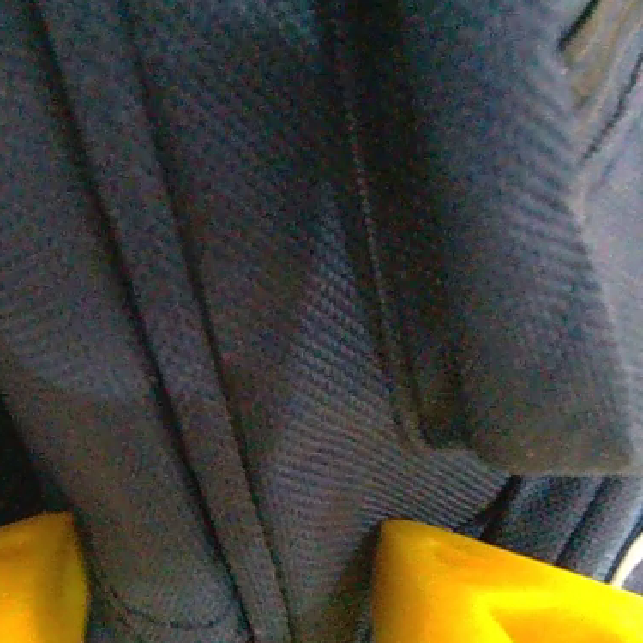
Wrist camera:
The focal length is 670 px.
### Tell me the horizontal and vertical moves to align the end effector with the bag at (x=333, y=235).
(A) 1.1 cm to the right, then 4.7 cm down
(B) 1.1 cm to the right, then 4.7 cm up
B

